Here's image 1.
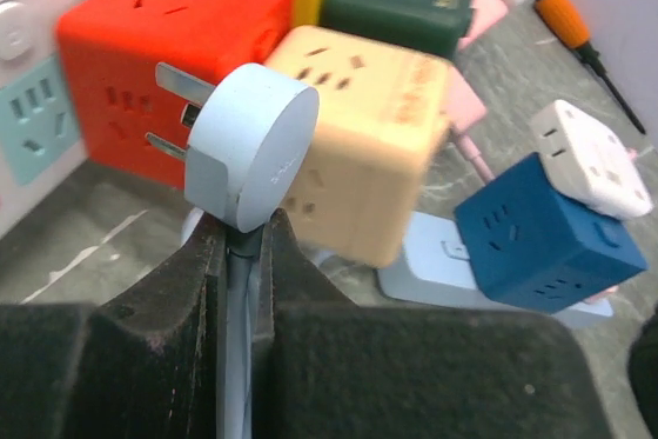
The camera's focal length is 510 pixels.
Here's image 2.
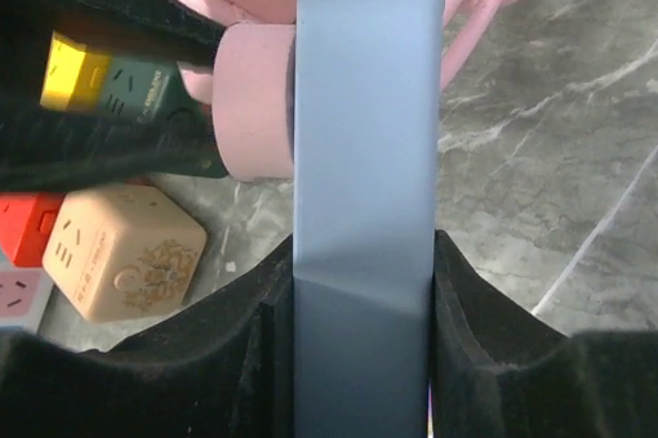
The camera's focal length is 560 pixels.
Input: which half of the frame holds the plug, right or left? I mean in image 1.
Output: Right.
